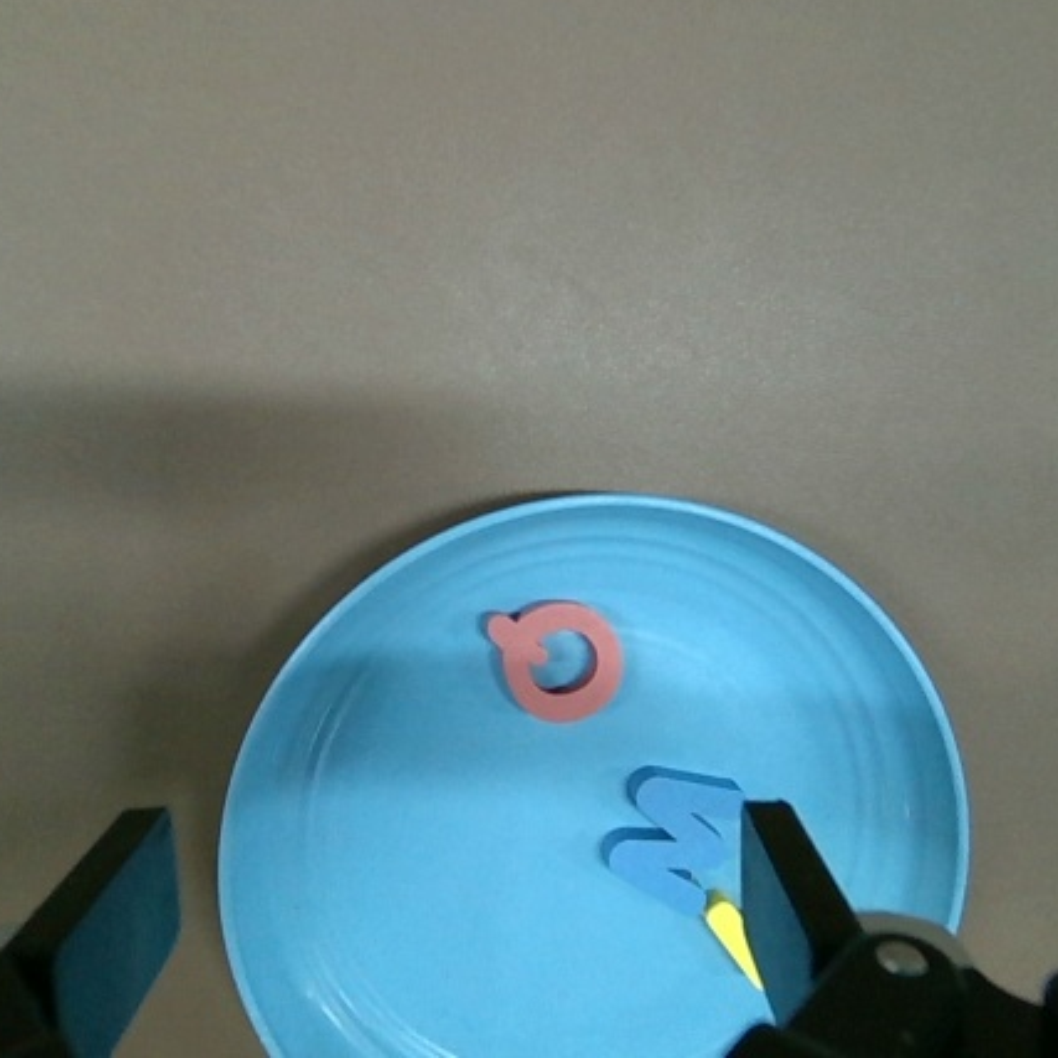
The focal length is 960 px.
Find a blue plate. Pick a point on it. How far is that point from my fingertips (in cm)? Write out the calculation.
Where the fingertips would meet: at (459, 816), depth ≈ 16.4 cm
Blue plate: at (422, 898), depth ≈ 26.2 cm
Ahead = object depth - fingertip depth = 26.2 - 16.4 = 9.8 cm
Right of the fingertips ≈ -1.7 cm
Down from the fingertips ≈ 5.8 cm
Total distance = √(ahead² + right² + down²) = √(9.8² + (-1.7)² + 5.8²) = 11.5 cm
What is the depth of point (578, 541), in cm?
25.2
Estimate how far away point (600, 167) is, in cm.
26.1
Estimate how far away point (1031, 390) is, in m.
0.276
